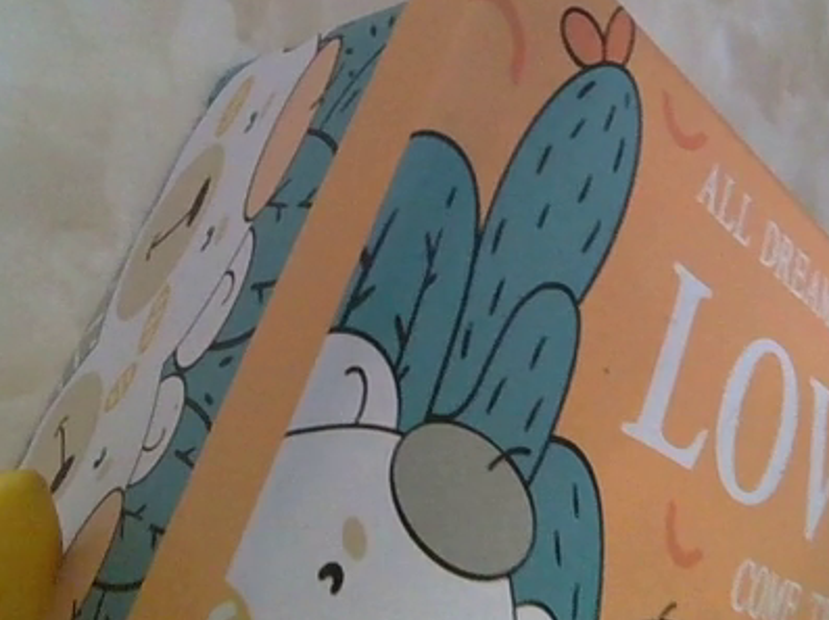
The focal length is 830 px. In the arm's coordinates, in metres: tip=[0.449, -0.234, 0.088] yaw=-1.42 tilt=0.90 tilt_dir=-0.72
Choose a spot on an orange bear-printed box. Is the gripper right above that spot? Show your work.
Orange bear-printed box: pixel (562, 439)
Spot straight below the gripper: (469, 521)
Gap right in the image ≈ 0.009 m
Gap up in the image ≈ 0.009 m
Image right, in the arm's axes = (cos(yaw), sin(yaw)) = (cos(-1.42), sin(-1.42)) = (0.150, -0.989)
Image up, in the arm's axes = (-sin(yaw), cos(yaw)) = (0.989, 0.150)
Move = gap right · image right + gap up · image up = 0.009 · (0.150, -0.989) + 0.009 · (0.989, 0.150) = (0.010, -0.008) m
Goal = tip + move = (0.449, -0.234) + (0.010, -0.008) = (0.459, -0.242) m
Distance to move = √(0.010² + (-0.008)²) = 0.013 m
Lined up (within 0.02 m)? 0.013 < 0.02, so yes
